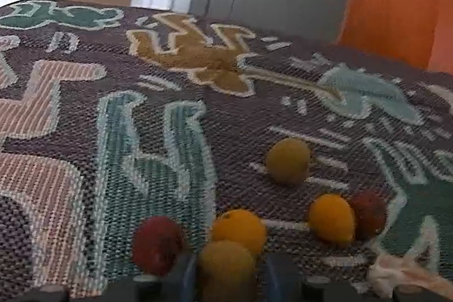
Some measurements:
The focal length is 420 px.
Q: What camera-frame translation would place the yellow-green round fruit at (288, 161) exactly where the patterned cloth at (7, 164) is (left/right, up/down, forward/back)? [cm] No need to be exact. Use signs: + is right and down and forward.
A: -15, 0, -4
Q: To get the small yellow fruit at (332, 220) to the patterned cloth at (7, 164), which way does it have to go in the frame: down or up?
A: up
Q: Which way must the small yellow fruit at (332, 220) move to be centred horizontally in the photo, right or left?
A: left
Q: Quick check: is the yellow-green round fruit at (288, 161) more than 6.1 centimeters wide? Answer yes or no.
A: no
